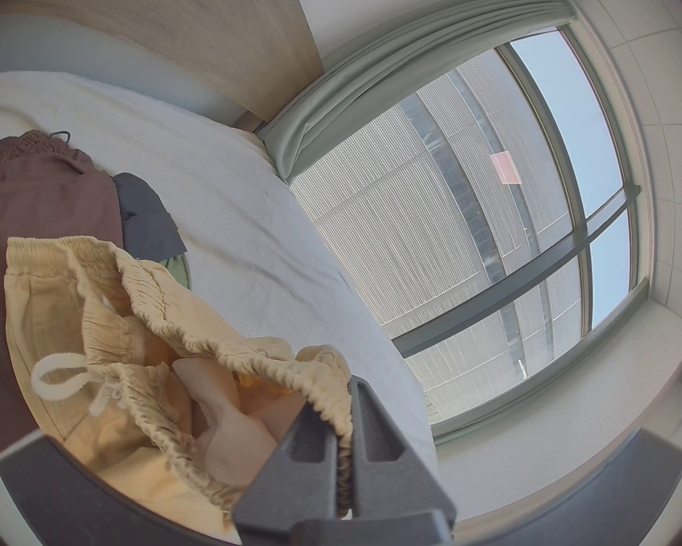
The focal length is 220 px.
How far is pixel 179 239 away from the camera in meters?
0.281

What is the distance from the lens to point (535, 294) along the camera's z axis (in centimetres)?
122.6

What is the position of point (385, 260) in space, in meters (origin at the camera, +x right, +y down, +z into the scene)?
(0.269, -0.078, 1.296)

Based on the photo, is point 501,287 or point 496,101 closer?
point 496,101

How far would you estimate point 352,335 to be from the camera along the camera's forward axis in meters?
0.803

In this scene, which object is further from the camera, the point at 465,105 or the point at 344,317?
the point at 465,105

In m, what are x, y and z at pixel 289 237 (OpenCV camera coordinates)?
(-0.182, -0.125, 0.741)

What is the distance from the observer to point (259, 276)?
1.573ft

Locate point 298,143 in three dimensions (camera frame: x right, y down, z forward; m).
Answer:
(-0.200, -0.609, 0.907)

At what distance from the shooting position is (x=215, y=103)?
1.956 ft

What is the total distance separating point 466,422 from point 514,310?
1033 mm

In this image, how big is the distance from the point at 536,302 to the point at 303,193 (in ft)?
5.831

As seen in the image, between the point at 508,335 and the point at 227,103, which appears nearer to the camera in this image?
the point at 227,103

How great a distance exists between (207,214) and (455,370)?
1805mm

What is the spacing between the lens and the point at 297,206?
1.002m

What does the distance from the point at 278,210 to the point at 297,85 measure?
625mm

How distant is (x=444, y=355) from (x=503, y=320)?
19.62 inches

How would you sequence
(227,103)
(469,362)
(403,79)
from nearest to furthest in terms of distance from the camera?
(227,103) → (403,79) → (469,362)

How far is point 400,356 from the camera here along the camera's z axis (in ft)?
4.316

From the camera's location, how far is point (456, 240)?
1230 millimetres

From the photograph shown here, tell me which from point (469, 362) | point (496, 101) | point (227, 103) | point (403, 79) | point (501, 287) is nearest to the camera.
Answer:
point (227, 103)

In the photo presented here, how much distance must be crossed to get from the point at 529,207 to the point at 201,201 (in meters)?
1.725

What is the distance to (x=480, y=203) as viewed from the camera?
1.129 m
